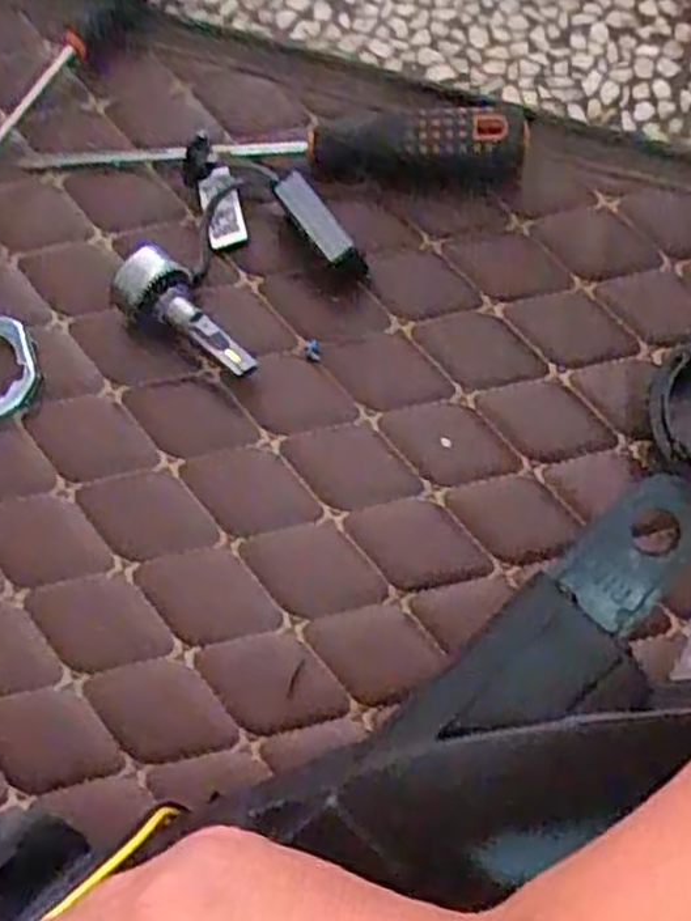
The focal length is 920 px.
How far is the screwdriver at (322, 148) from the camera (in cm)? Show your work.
Edge pixels: (22, 161), (522, 161)
Actual size parallel to the image plane ≈ 24.5 cm
Size in pixels = 522 − 22 = 500 px
Distance from the camera = focal length × actual size ÷ size in pixels = 920 × 24.5 ÷ 500 = 45.1 cm
